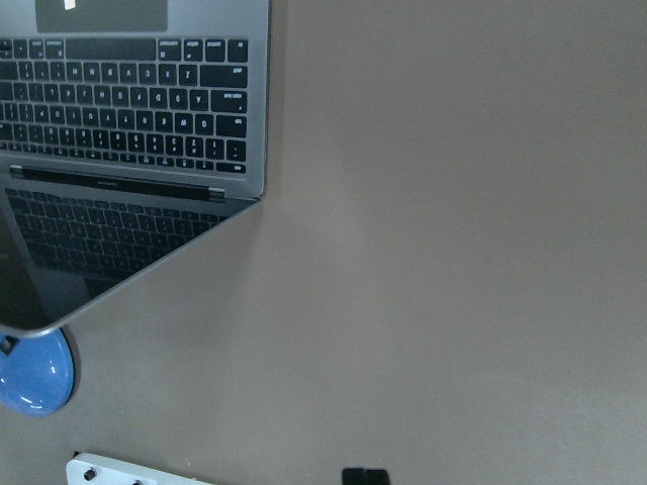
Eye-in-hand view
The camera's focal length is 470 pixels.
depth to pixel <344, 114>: 13.4 inches.
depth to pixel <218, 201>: 14.3 inches.
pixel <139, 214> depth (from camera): 13.1 inches.
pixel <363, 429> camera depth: 15.4 inches.
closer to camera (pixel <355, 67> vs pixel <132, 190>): Pixel <355, 67>.
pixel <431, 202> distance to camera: 13.1 inches.
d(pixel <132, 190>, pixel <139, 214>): 3.0 inches.
